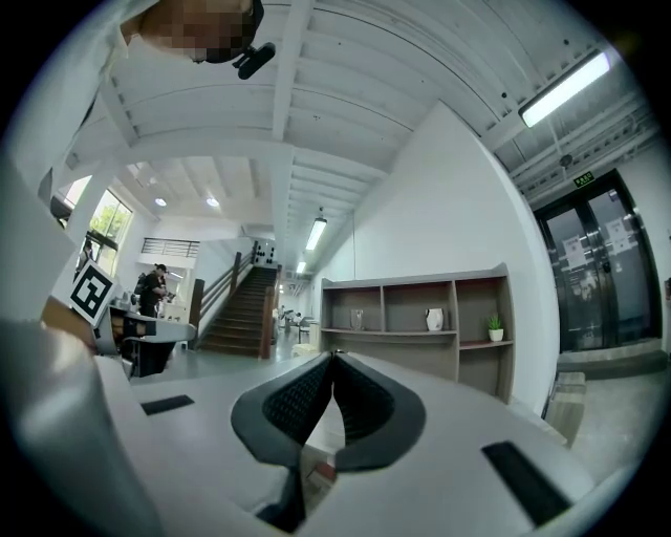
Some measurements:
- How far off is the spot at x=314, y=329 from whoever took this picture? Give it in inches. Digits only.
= 89.5
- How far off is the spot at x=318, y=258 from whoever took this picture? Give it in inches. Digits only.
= 186.3
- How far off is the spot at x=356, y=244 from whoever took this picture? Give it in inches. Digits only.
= 95.3
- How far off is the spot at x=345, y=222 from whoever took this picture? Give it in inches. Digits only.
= 119.5
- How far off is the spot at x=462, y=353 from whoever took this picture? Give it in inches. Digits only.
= 22.6
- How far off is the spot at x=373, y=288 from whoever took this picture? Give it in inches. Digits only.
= 30.4
